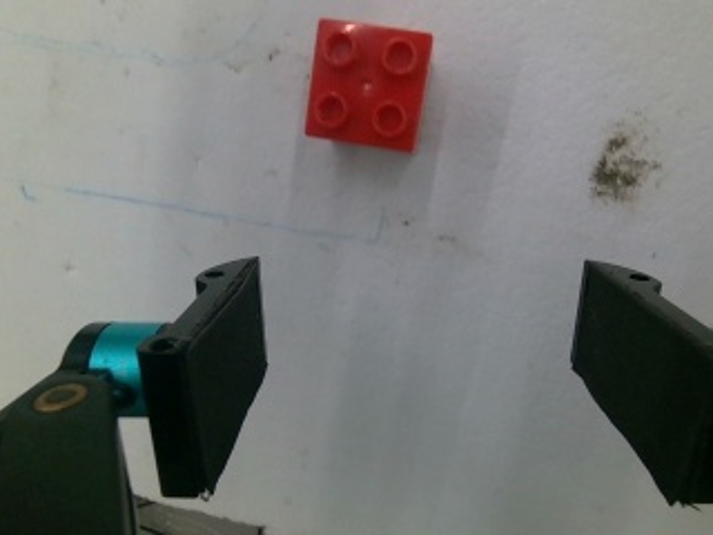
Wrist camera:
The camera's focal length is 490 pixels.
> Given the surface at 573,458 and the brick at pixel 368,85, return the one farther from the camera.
surface at 573,458
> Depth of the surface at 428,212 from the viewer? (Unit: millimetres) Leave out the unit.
174
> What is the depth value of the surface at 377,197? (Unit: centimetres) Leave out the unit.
17.6
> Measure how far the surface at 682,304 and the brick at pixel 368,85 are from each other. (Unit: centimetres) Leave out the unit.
13.6
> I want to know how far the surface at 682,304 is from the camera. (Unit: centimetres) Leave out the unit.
16.9
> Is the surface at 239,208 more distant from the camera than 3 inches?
yes
